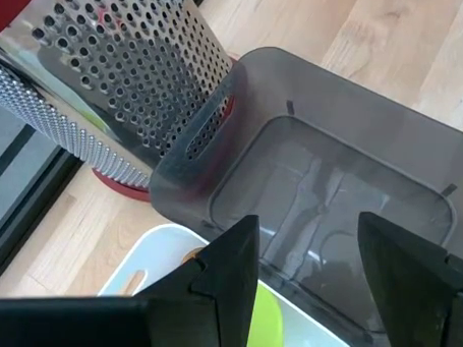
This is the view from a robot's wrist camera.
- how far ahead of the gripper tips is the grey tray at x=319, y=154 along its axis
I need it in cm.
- Roughly 17.1cm
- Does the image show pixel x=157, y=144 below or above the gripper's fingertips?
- Above
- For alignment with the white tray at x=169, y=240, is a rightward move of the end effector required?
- No
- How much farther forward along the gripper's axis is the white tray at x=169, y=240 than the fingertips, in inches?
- Roughly 3.4in
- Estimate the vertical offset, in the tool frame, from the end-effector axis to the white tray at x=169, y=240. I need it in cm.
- 6.2cm down
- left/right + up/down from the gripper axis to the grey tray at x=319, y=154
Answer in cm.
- 2.6cm right and 3.0cm down
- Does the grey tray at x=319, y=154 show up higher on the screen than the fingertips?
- Yes
